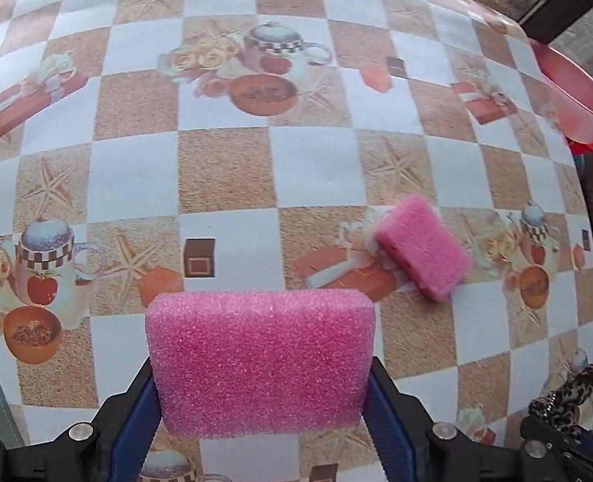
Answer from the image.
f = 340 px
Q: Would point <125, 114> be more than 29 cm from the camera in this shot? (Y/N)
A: N
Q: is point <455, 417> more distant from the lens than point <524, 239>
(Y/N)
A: N
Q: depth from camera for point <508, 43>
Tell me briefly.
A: Seen from the camera, point <508, 43> lies at a depth of 34.0 cm.
